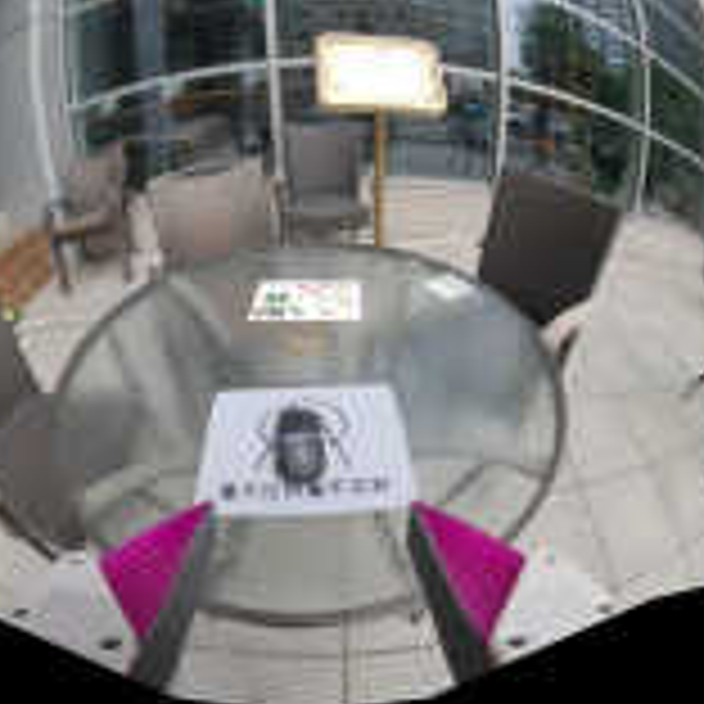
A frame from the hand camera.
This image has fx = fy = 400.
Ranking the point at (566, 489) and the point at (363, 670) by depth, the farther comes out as the point at (566, 489).
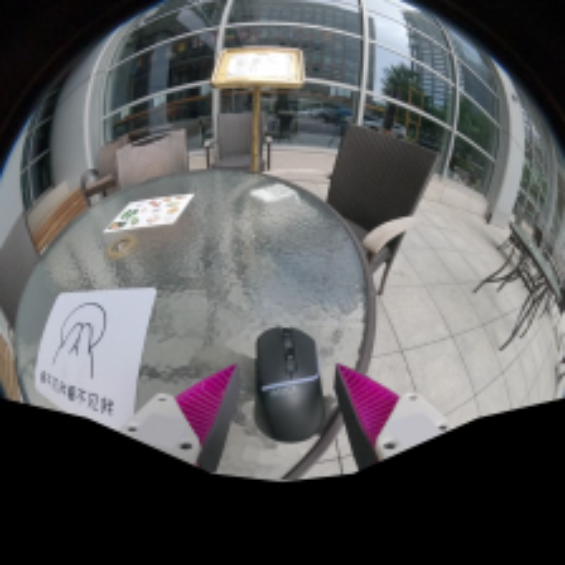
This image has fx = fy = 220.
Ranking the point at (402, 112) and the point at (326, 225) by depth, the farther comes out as the point at (402, 112).
